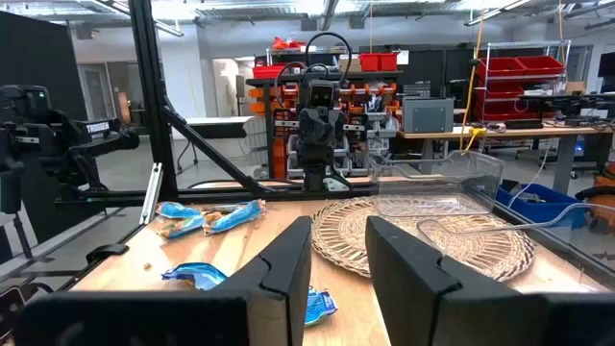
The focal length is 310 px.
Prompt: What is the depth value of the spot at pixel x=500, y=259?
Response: It's 0.46 m away.

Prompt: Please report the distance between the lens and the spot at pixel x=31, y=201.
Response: It's 2.43 m away.

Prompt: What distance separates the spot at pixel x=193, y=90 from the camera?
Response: Roughly 5.53 m from the viewpoint.

